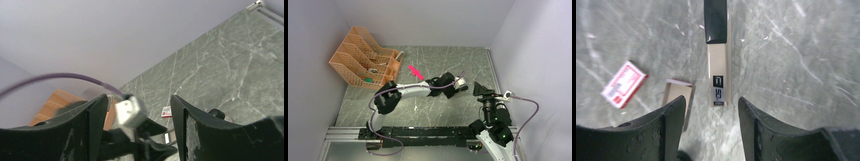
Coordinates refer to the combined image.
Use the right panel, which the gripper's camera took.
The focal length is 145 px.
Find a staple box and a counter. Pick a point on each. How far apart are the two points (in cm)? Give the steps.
Staple box: pixel (624, 84), depth ≈ 22.4 cm
Counter: pixel (793, 83), depth ≈ 21.3 cm
Difference in the image plane ≈ 25.9 cm
Depth difference = 22.4 - 21.3 = 1.1 cm
Distance = sqrt(difference in the image plane^2 + depth difference^2) = sqrt(25.9^2 + 1.1^2) = 25.9 cm
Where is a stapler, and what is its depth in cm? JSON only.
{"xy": [719, 67], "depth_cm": 17.8}
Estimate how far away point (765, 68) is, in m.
0.22
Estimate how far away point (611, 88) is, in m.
0.23
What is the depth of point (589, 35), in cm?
24.2
